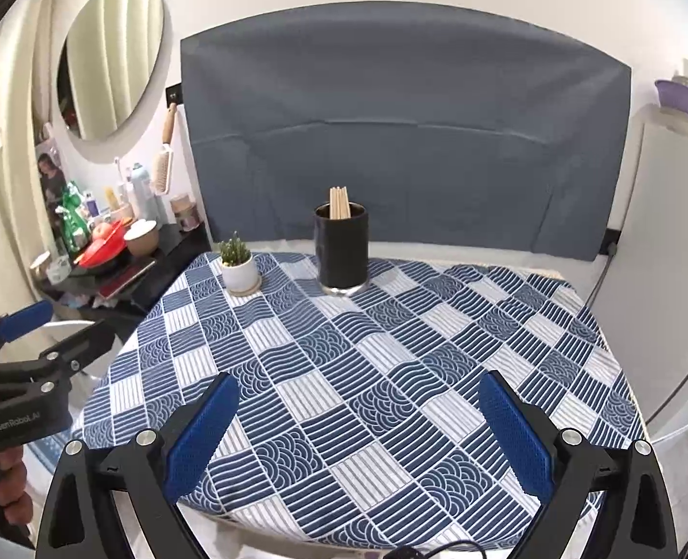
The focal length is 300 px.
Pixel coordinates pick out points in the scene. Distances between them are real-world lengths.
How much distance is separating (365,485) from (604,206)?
0.888 metres

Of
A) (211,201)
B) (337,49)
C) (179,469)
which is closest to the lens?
(179,469)

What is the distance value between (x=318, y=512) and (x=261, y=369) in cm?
24.4

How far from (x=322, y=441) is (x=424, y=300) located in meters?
0.345

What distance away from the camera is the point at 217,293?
628 mm

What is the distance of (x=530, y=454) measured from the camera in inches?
2.53

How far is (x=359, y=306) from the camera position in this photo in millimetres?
574

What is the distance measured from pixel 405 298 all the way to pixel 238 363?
34.2 cm

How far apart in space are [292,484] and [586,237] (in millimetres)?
918

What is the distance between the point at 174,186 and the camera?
752 millimetres

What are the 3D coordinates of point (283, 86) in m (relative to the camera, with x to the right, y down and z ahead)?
(-0.143, -0.445, 0.572)

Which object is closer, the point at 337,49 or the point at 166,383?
the point at 166,383

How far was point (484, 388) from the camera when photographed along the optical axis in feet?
0.353

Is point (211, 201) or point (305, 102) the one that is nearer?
point (305, 102)

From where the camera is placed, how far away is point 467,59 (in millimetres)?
474

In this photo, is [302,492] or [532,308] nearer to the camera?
[302,492]

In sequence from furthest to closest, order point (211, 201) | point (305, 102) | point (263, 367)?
point (211, 201), point (305, 102), point (263, 367)

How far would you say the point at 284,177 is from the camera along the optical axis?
702 mm

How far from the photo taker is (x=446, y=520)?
244mm

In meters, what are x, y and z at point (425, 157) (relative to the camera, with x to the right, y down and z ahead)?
(0.184, -0.282, 0.625)

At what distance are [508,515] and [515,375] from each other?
0.234m

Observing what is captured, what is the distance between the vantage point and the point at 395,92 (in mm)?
551

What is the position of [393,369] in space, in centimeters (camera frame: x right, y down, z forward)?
(7.7, 13.9, 44.2)
